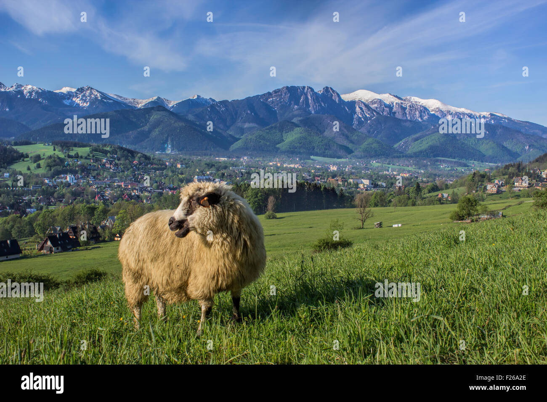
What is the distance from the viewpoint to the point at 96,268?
36.9m

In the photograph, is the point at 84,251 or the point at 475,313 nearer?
the point at 475,313

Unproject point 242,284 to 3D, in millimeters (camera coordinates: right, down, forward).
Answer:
(-493, 1333, 4586)

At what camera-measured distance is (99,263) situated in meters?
53.4

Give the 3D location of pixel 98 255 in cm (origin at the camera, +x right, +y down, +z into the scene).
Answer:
(-3827, 1183, 6291)

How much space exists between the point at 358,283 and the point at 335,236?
52.4 feet

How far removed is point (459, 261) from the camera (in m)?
5.66

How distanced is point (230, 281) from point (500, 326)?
11.0 ft

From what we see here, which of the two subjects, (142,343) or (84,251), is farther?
(84,251)

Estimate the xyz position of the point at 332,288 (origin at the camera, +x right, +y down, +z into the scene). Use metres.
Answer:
(1.04, 1.54, 5.08)

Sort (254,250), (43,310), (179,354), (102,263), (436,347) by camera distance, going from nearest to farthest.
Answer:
(436,347) → (179,354) → (254,250) → (43,310) → (102,263)

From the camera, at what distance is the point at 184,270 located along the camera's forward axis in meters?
4.89

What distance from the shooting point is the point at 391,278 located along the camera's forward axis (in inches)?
215

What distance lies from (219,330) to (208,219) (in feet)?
5.22

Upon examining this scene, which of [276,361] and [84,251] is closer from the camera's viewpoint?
[276,361]

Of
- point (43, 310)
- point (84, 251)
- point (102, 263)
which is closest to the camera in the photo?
point (43, 310)

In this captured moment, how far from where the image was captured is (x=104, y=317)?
4945 mm

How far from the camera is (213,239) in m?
4.52

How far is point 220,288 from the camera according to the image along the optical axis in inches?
177

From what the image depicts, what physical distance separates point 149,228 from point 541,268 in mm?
6558

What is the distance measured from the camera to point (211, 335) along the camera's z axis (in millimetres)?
3678

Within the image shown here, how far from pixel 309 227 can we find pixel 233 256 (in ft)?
249

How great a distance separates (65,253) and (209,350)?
289ft
